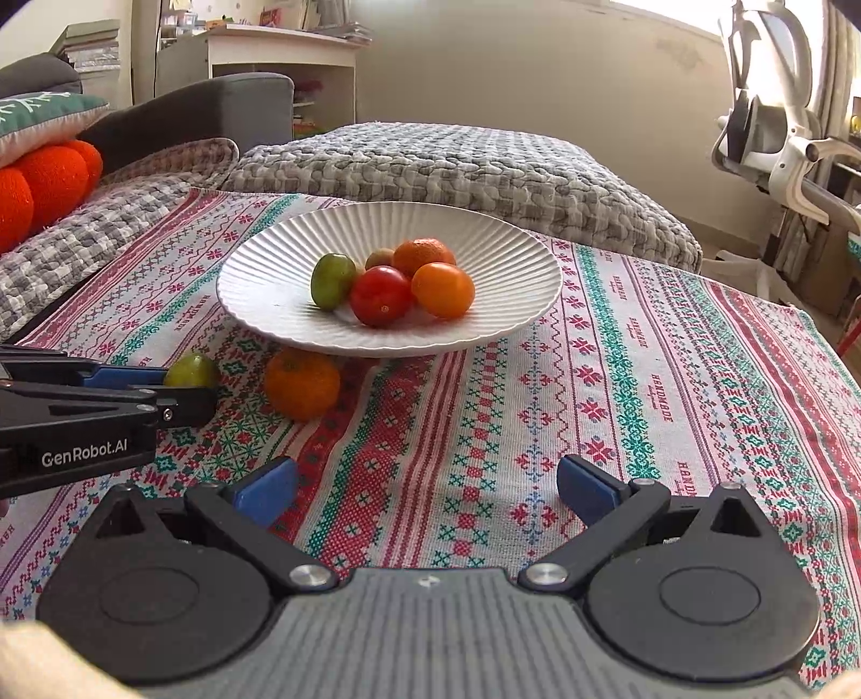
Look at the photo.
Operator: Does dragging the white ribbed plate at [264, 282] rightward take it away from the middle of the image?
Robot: no
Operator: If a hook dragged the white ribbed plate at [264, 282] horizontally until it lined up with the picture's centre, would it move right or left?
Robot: right
